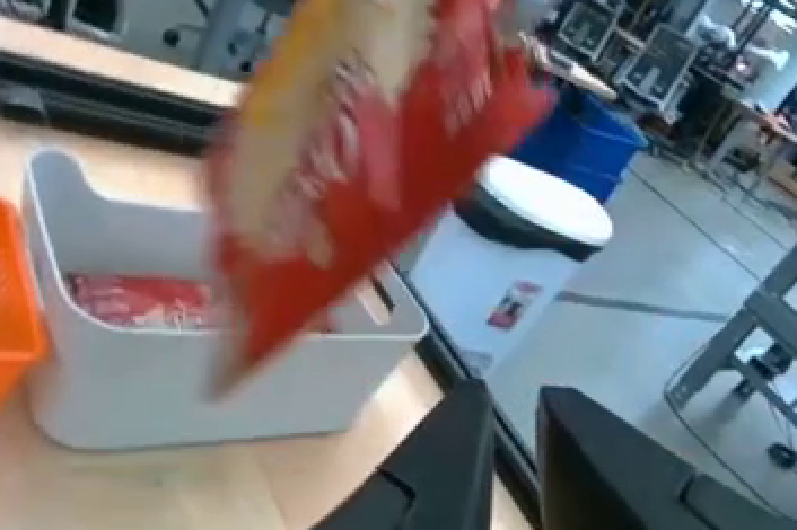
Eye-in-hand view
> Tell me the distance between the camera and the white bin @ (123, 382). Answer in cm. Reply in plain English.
The z-distance from the camera to the white bin @ (123, 382) is 30.7 cm.
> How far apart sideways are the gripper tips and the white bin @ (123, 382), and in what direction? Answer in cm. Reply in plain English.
Seen from the wrist camera, the white bin @ (123, 382) is offset from the fingertips by 14.5 cm left.
